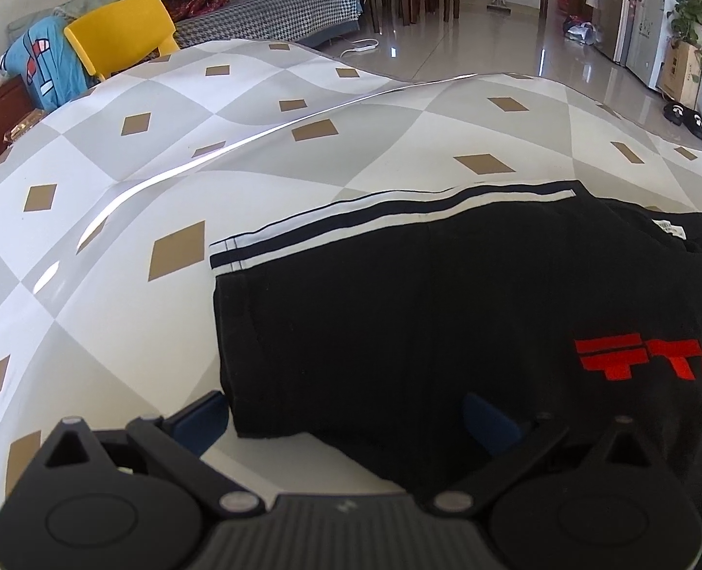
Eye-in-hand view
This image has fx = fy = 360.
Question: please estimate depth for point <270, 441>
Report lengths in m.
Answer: 0.149 metres

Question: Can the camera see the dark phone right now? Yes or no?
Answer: no

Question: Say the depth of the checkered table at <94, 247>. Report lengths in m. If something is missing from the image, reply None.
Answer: 0.277 metres

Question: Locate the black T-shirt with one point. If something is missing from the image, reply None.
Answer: <436, 325>

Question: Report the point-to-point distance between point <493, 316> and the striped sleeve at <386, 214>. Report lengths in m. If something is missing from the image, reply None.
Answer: 0.093 metres

